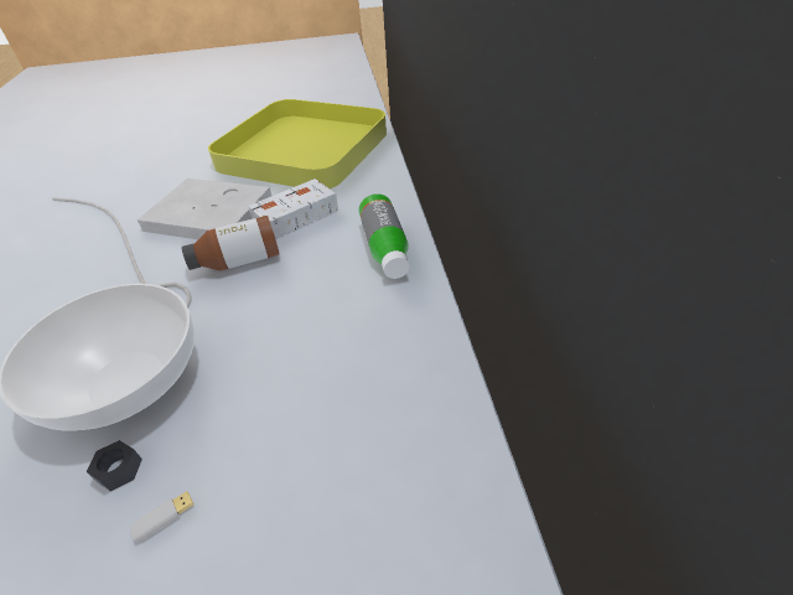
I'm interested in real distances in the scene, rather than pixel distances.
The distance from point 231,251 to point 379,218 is 18 cm.
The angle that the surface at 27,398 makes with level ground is 61 degrees.
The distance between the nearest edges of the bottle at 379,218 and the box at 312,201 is 5 cm.
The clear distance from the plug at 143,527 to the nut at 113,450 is 4 cm.
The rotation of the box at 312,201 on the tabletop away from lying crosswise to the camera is 38 degrees.
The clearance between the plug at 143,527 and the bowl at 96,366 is 8 cm.
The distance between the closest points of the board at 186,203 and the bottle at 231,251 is 2 cm.
